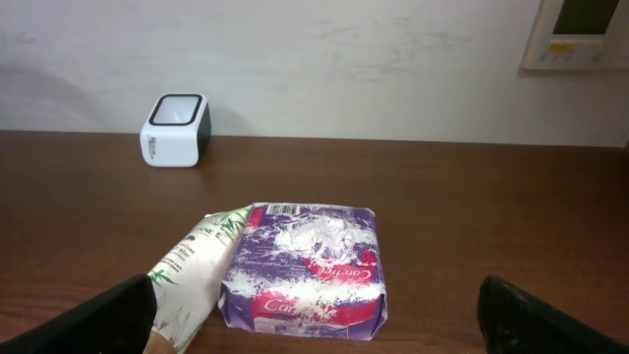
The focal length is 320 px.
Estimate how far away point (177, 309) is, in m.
0.246
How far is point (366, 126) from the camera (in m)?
0.618
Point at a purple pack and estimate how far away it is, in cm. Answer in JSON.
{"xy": [302, 286], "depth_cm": 24.1}
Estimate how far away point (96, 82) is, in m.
0.600
